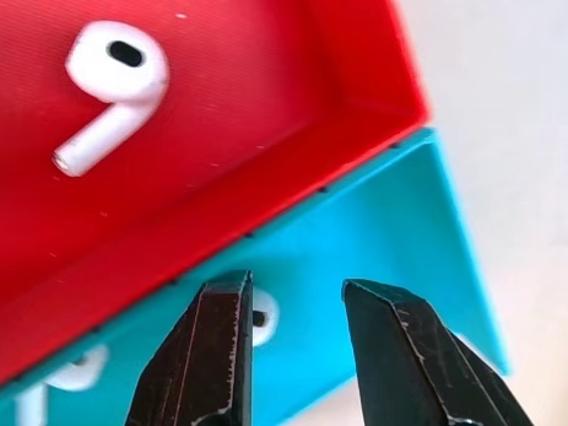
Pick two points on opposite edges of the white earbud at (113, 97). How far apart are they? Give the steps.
Real size ≈ 2.6 cm
Opposite edges: (106, 155), (122, 24)
Size in pixels = √((122 − 106)² + (155 − 24)²) = 132 px
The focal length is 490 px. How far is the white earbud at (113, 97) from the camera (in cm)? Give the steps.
Depth = focal length × real size / size in pixels = 490 × 2.6 / 132 = 9.7 cm
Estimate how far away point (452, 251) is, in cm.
11.2
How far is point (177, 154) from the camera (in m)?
0.112
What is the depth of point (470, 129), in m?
0.133
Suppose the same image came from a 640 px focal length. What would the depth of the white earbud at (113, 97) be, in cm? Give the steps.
Depth = focal length × real size / size in pixels = 640 × 2.6 / 132 = 12.6 cm
